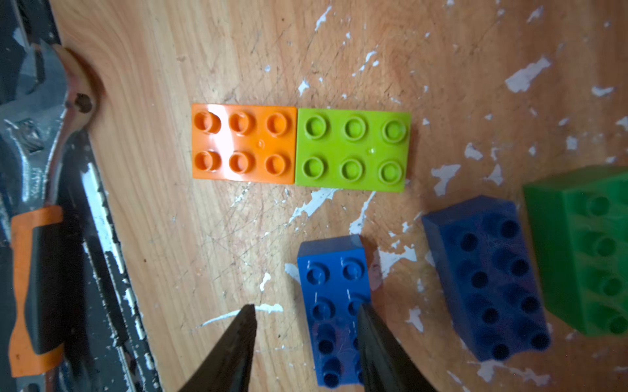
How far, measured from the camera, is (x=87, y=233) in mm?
133

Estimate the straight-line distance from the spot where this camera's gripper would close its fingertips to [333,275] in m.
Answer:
0.019

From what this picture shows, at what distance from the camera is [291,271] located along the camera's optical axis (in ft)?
0.404

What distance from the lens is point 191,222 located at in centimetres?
12.6

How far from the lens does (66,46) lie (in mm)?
122

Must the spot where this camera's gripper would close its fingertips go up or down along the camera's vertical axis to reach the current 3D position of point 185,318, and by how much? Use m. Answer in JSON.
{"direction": "down", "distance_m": 0.021}

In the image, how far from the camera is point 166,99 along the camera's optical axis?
120 millimetres

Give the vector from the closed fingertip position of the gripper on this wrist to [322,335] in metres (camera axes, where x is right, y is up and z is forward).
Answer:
(0.006, -0.012, 0.008)

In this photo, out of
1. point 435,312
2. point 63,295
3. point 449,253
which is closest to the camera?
point 449,253

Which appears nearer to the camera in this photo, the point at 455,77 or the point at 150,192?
the point at 455,77

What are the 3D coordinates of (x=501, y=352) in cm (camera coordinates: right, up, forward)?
(8.6, -6.7, 9.8)

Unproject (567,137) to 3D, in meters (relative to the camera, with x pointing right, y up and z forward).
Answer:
(0.123, 0.024, 0.104)

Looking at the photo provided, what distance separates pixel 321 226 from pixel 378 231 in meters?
0.030

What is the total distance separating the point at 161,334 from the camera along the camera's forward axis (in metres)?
0.135

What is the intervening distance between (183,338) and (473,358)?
16.7cm

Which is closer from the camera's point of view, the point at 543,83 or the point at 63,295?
the point at 543,83

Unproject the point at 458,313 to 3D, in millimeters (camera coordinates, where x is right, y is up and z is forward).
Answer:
(72, -54, 105)

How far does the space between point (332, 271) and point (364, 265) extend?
0.049 feet

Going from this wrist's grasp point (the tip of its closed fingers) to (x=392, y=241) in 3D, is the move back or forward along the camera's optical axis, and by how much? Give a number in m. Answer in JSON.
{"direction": "forward", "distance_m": 0.021}

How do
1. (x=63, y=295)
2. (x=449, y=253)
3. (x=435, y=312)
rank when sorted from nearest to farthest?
(x=449, y=253)
(x=435, y=312)
(x=63, y=295)

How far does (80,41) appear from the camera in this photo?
0.397 feet

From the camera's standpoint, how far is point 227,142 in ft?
0.347

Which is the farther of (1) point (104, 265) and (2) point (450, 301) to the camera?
(1) point (104, 265)

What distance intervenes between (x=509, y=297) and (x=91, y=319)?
233 mm

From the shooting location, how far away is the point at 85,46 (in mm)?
121

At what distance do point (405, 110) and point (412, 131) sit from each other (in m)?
0.010

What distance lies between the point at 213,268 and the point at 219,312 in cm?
2.5
